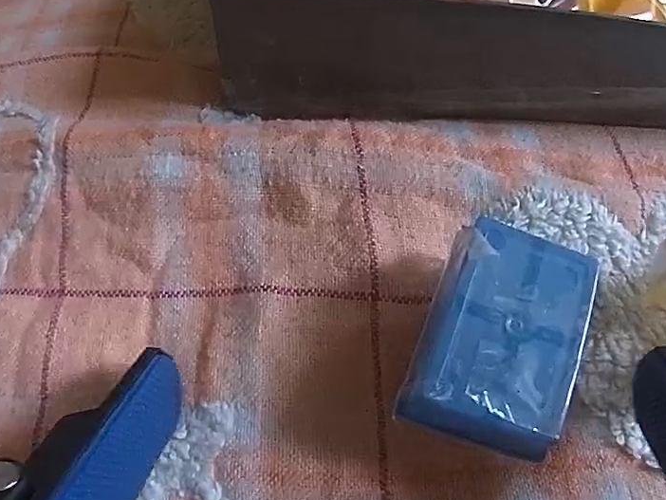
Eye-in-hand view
The distance from the camera to the small blue box is 4.2 inches.
Side to side, the width of the small blue box is about 1.2 inches.
By my estimate, the shallow dark cardboard tray is 5.9 inches from the camera.
As the crow flies, the orange checked bedspread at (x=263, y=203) to the small blue box at (x=505, y=345) is 2.6 inches.
